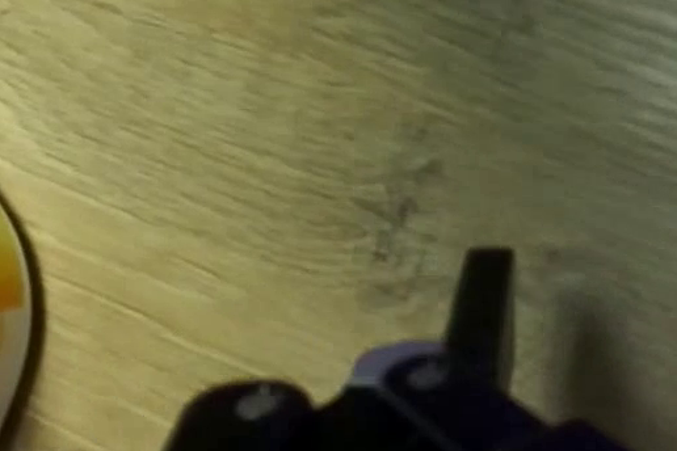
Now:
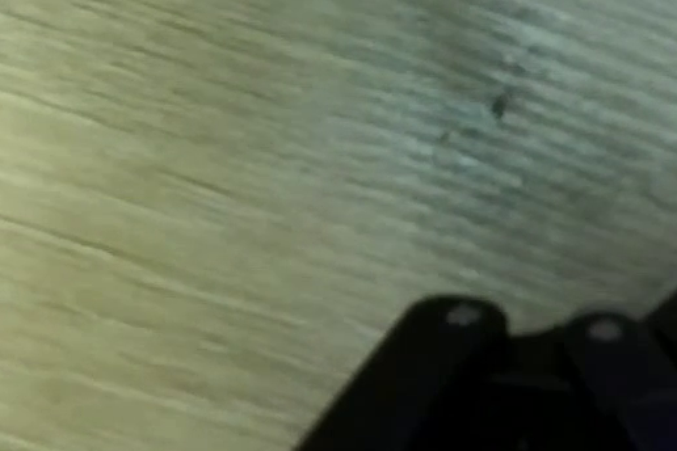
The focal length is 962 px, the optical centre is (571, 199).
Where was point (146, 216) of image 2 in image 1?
[164, 289]
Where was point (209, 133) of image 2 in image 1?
[203, 227]
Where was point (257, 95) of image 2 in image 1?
[235, 198]
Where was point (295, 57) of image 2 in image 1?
[260, 168]
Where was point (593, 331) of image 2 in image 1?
on the gripper
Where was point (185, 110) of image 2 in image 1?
[188, 209]
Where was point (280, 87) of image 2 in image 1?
[250, 192]
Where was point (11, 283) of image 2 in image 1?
[84, 333]
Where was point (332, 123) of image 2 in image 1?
[284, 222]
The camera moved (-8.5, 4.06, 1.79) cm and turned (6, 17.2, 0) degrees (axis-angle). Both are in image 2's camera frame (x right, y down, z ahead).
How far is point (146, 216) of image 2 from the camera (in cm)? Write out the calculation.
Same point in image 1: (164, 289)
Lens distortion: small
With the camera's turn undone = (164, 289) rotated by (-6, -17.2, 0) degrees = (-252, 422)
Parallax in x = -252 - 146 = -398 px
Pixels from centre = -252 - 571 = -823 px
Depth = (focal length * move right - pixels from centre * move ahead) / parallax = (962 * (-8.5) - (-823) * 1.79) / (-398) = (-8177 - (-1473.17)) / (-398) = -6703.83 / (-398) = 16.8 cm
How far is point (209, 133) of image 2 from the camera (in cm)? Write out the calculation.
Same point in image 1: (203, 227)
Lens distortion: small
With the camera's turn undone = (203, 227) rotated by (-6, -17.2, 0) degrees = (-190, 344)
Parallax in x = -190 - 209 = -399 px
Pixels from centre = -190 - 571 = -761 px
Depth = (focal length * move right - pixels from centre * move ahead) / parallax = (962 * (-8.5) - (-761) * 1.79) / (-399) = (-8177 - (-1362.19)) / (-399) = -6814.81 / (-399) = 17.1 cm
